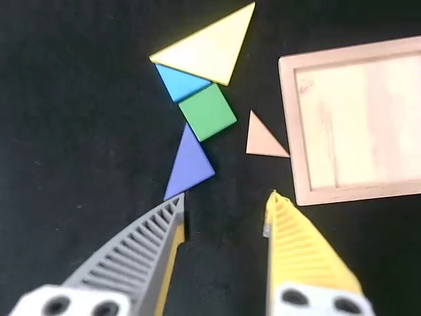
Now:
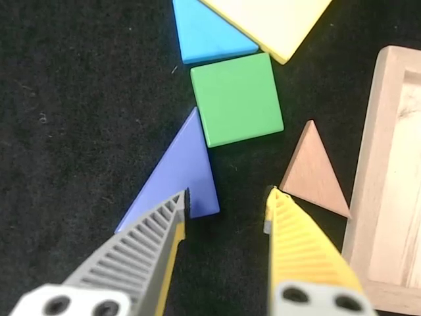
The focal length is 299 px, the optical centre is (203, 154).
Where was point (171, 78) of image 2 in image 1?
[171, 112]
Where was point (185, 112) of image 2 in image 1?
[182, 127]
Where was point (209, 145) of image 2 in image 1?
[200, 141]
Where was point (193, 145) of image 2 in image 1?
[191, 143]
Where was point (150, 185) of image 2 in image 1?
[175, 170]
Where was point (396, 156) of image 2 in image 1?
[306, 115]
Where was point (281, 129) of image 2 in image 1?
[236, 121]
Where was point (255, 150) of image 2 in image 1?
[226, 136]
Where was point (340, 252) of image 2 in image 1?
[291, 178]
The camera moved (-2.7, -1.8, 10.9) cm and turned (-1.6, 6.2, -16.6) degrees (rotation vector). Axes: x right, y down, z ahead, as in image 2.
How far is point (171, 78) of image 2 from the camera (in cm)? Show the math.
In image 1: (171, 112)
Lens distortion: small
Without the rotation = (171, 112) rotated by (1.6, -6.2, 16.6) degrees = (153, 91)
Parallax in x = 153 - 171 = -18 px
Pixels from centre = 153 - 203 = -50 px
Depth = (focal length × move right - pixels from centre × move ahead) / parallax = (299 × (-2.7) - (-50) × 10.9) / (-18) = (-807.3 - (-545)) / (-18) = -262.3 / (-18) = 14.6 cm
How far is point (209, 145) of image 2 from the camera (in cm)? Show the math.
In image 1: (200, 141)
Lens distortion: small
Without the rotation = (200, 141) rotated by (1.6, -6.2, 16.6) degrees = (173, 128)
Parallax in x = 173 - 209 = -36 px
Pixels from centre = 173 - 203 = -30 px
Depth = (focal length × move right - pixels from centre × move ahead) / parallax = (299 × (-2.7) - (-30) × 10.9) / (-36) = (-807.3 - (-327)) / (-36) = -480.3 / (-36) = 13.3 cm
